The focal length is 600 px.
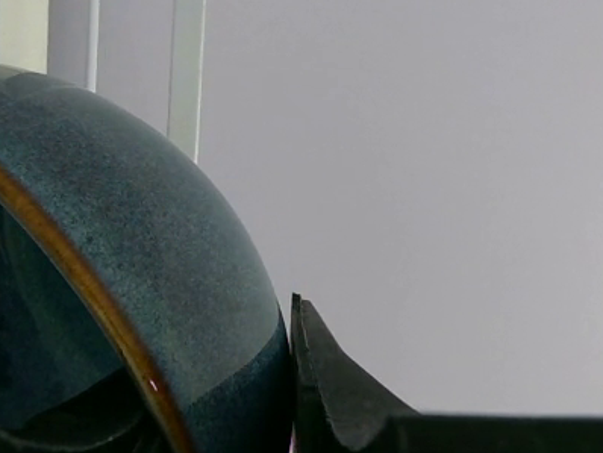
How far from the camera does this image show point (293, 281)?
0.38 meters

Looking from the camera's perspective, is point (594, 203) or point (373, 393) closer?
point (373, 393)

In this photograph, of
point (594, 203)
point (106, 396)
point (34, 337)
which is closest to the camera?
point (106, 396)

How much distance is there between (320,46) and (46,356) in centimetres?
26.5

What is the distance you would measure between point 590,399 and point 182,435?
36.0 centimetres

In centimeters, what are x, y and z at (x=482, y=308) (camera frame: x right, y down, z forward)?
(11.2, 5.1, 37.3)

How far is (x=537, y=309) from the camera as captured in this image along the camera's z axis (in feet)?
1.22

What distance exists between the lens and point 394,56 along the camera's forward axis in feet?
1.20

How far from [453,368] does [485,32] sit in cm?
20.6

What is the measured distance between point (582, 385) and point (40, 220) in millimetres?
373

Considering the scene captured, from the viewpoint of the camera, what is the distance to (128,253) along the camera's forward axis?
0.09 metres

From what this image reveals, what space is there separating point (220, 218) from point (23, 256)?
7.9cm

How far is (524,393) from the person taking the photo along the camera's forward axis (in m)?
0.38

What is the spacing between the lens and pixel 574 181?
0.36 metres

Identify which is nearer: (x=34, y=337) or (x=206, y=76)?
(x=34, y=337)

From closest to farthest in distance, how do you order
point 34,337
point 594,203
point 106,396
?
point 106,396 < point 34,337 < point 594,203

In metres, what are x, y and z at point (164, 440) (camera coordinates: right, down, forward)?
(-0.017, 0.027, 0.073)

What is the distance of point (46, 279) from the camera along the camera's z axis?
0.526 ft

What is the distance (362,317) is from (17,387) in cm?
24.7

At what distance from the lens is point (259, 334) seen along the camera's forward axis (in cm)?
10.4

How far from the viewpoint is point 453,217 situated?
0.37 m

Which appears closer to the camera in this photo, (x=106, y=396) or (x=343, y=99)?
(x=106, y=396)

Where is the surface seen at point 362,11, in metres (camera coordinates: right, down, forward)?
(0.037, -0.130, 0.363)
